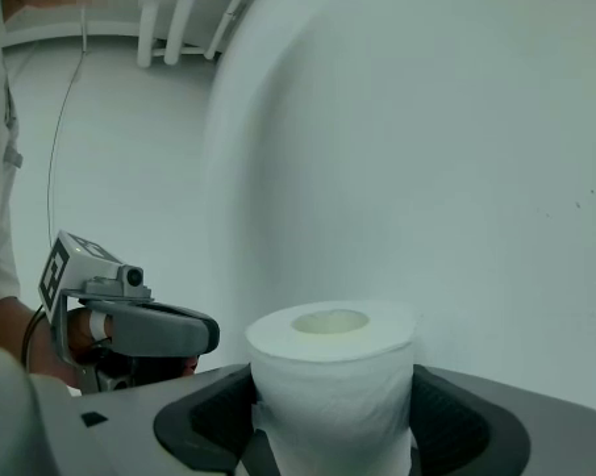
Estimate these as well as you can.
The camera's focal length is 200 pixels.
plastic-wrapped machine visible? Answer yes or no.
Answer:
No
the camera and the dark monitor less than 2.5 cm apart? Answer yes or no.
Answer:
No dark monitor in this image
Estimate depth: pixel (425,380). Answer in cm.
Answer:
Roughly 5 cm
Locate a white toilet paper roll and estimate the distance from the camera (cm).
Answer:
(333,406), 5 cm
